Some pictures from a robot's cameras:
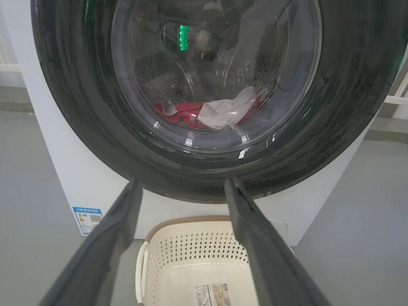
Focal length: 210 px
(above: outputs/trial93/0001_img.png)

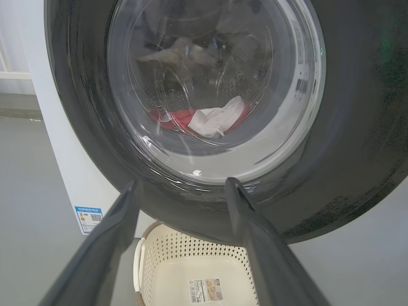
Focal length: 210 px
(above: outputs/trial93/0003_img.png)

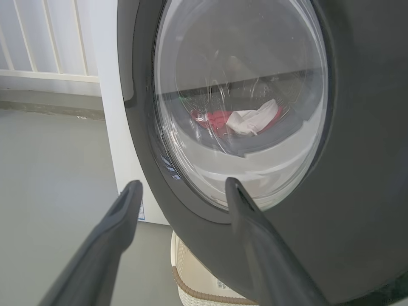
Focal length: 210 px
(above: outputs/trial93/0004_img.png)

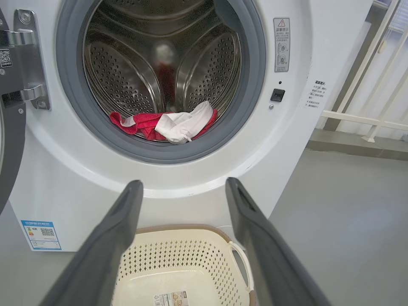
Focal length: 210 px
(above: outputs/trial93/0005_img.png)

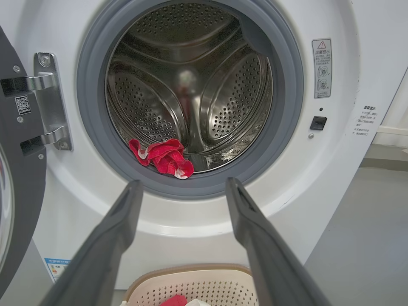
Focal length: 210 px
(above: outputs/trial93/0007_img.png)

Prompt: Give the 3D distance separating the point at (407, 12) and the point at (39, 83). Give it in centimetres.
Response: About 46.4cm

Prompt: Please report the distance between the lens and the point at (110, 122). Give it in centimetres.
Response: About 32.6cm

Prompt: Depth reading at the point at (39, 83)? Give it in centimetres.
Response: About 23.2cm

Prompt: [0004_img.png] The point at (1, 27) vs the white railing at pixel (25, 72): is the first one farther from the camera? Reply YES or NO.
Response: NO

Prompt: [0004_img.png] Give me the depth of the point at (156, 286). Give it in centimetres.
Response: About 49.5cm

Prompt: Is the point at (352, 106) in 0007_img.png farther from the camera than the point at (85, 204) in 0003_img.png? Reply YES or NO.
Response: NO

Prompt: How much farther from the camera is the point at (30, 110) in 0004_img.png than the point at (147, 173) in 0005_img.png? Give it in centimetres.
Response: 81.5cm

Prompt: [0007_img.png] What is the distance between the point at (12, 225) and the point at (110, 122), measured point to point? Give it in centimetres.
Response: About 18.5cm

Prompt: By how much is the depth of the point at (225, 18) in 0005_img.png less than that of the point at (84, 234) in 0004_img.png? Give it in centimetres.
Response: 26.7cm

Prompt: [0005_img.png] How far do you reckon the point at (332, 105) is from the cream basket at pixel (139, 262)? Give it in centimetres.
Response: About 147.2cm

